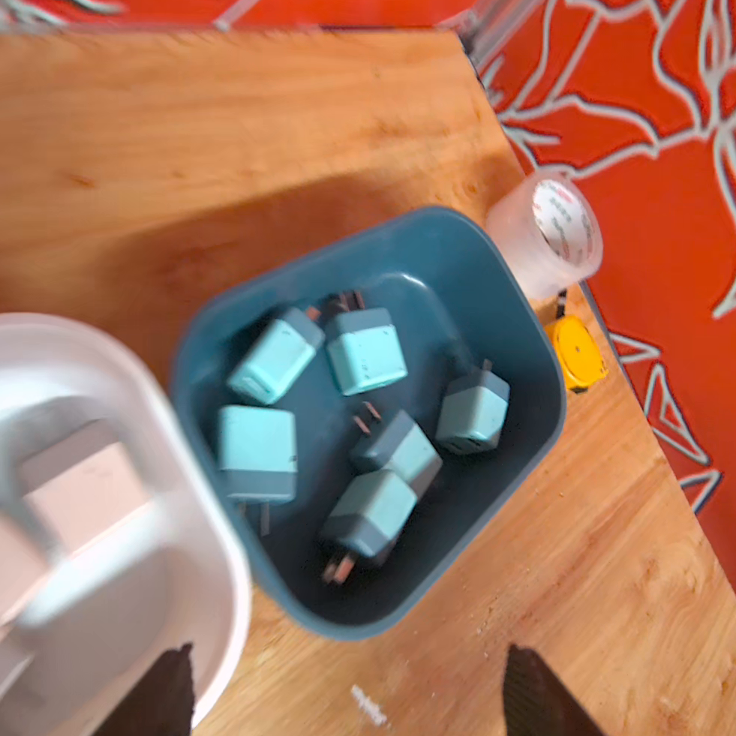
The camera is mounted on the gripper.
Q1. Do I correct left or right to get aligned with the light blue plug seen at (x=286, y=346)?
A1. Left.

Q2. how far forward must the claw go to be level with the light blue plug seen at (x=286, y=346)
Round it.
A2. 19 centimetres.

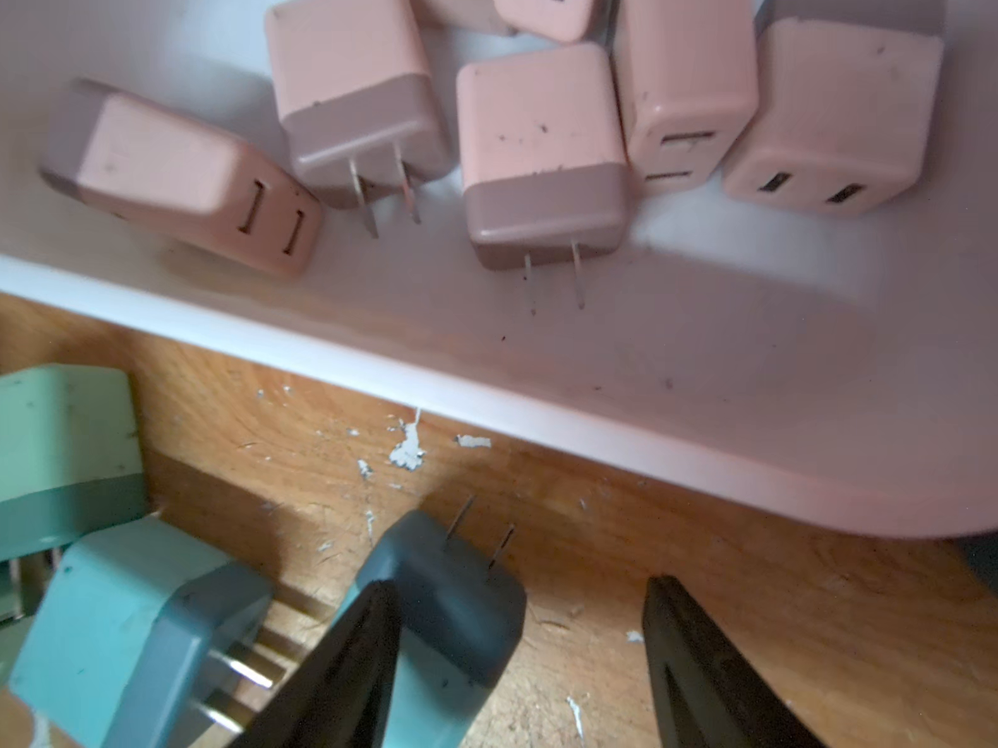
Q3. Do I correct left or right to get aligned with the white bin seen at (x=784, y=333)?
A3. Right.

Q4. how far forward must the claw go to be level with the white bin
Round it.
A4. 5 centimetres.

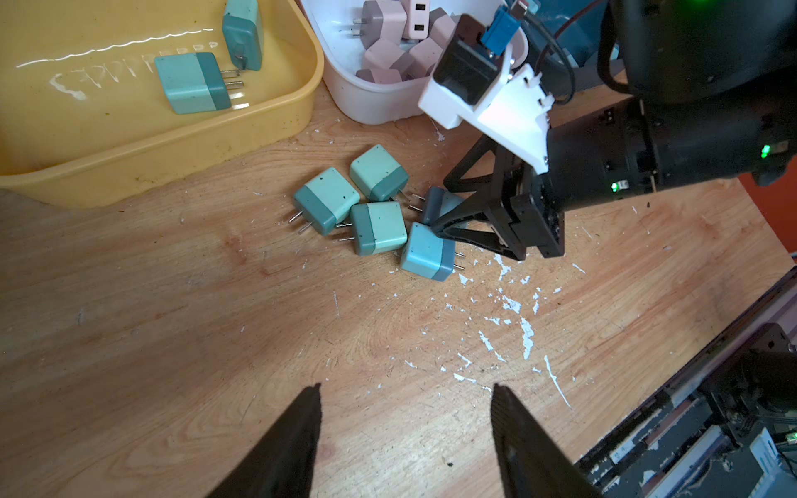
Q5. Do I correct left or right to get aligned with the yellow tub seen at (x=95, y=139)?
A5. Left.

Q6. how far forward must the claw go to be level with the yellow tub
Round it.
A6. 18 centimetres.

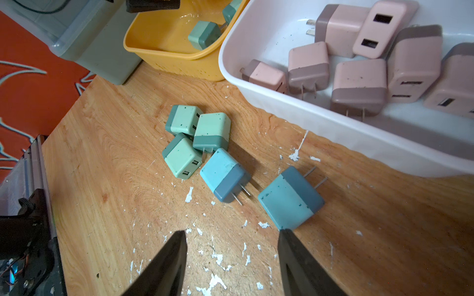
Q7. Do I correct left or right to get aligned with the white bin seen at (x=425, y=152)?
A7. Right.

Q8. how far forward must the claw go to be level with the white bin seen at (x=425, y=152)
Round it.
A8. 2 centimetres.

